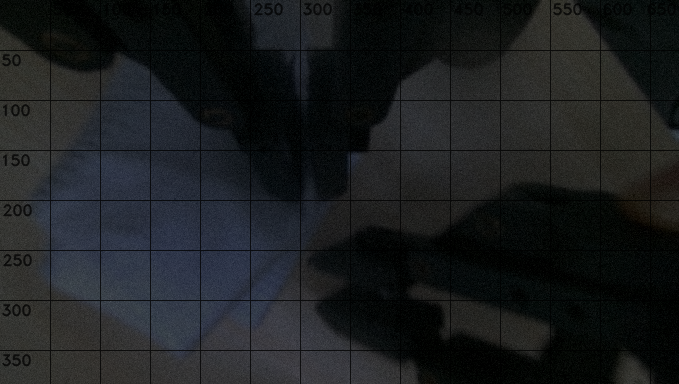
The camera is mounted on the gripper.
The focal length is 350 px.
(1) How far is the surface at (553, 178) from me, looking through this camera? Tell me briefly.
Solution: About 0.172 m.
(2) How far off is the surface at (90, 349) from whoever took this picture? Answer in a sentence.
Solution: It's about 0.118 m away.
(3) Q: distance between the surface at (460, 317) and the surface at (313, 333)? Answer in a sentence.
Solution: It's about 0.067 m.
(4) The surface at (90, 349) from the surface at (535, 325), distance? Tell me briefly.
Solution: Close to 0.187 m.
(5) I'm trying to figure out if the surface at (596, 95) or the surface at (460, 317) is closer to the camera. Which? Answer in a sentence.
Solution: The surface at (460, 317) sits closer.
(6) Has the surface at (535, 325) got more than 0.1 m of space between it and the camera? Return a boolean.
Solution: true
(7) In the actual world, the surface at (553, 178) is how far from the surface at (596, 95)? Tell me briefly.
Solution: About 0.054 m.
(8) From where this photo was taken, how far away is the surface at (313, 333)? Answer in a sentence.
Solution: The camera is 0.138 m from the surface at (313, 333).
